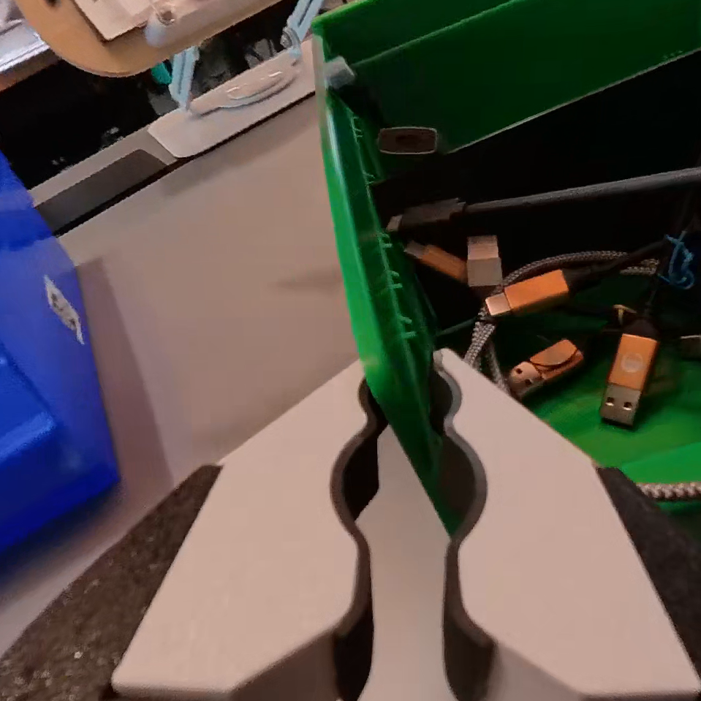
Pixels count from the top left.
(1) depth from camera for point <27, 430>
Solution: 0.233 m.
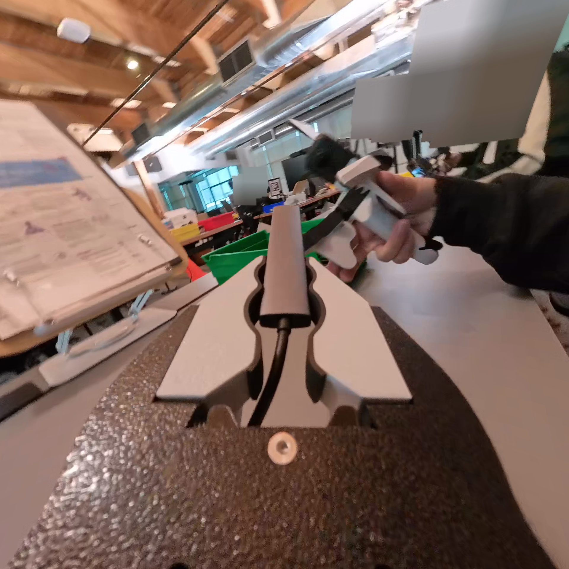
(2) depth from camera for point <538, 122>
Solution: 0.639 m.
